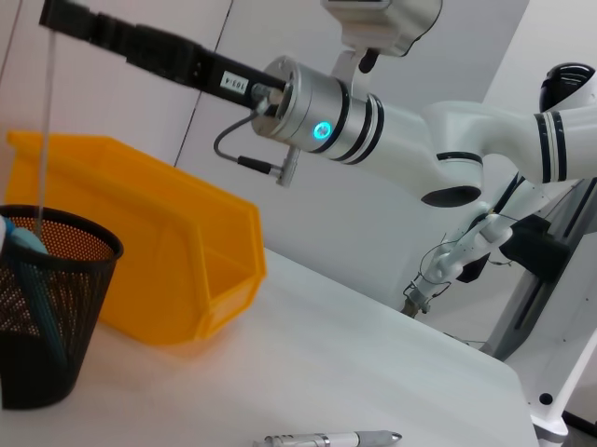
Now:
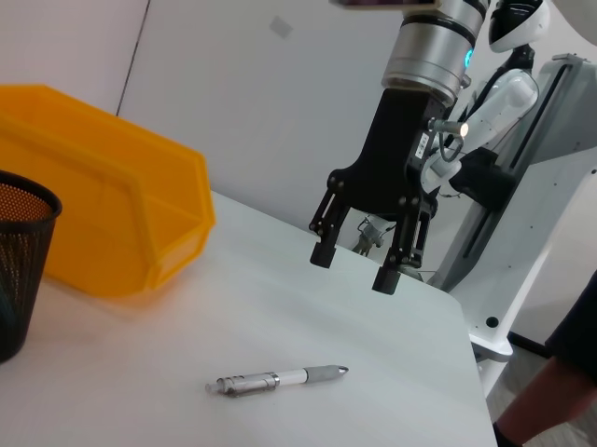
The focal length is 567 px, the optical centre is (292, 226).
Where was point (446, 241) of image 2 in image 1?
[495, 311]
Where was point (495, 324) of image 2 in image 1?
[549, 401]
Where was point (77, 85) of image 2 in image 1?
[139, 139]
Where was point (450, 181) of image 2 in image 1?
[500, 247]
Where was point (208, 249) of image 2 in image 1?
[256, 302]
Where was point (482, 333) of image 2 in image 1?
[535, 411]
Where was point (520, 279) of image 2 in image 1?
[575, 354]
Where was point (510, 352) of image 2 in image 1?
[565, 432]
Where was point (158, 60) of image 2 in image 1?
[216, 118]
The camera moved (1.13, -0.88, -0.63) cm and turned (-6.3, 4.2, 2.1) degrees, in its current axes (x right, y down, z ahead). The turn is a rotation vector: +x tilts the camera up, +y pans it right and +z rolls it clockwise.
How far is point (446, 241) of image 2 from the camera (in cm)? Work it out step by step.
Same point in image 1: (495, 311)
Lens distortion: small
Without the rotation = (495, 311) rotated by (6.3, -4.2, -2.1) degrees = (449, 240)
Disparity in x = 449 − 446 = 3 px, too small to triangulate
Estimated depth ≈ 314.5 cm
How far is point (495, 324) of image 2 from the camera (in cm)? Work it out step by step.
Same point in image 1: (549, 401)
Lens distortion: small
Without the rotation = (549, 401) rotated by (6.3, -4.2, -2.1) degrees = (499, 322)
Disparity in x = 499 − 495 = 4 px, too small to triangulate
Estimated depth ≈ 220.6 cm
